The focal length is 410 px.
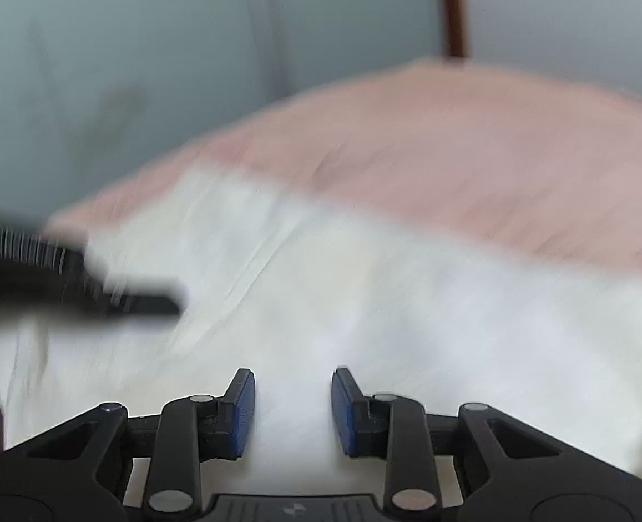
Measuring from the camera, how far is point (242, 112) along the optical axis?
0.926 m

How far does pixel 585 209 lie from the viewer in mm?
284

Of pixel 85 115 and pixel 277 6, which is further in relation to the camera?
pixel 277 6

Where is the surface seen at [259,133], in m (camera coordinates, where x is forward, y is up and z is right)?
(0.497, 0.158, -0.074)

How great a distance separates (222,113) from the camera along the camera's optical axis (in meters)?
0.888

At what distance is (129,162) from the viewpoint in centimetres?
76.4

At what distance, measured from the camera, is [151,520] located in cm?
5.2

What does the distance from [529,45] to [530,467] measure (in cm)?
169.5

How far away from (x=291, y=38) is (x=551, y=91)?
66.3 cm

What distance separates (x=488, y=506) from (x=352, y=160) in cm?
36.8

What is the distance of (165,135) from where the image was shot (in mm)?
803

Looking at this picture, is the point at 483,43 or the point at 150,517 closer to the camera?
the point at 150,517

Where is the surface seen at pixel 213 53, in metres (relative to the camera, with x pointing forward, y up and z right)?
(0.810, 0.455, -0.225)

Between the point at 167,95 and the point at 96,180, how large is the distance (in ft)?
0.734

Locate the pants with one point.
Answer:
(408, 309)

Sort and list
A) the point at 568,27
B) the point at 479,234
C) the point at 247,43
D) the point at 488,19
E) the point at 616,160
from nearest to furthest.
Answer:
the point at 479,234 < the point at 616,160 < the point at 247,43 < the point at 568,27 < the point at 488,19

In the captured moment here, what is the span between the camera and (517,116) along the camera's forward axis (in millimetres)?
454

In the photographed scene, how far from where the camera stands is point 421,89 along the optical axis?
57.3cm
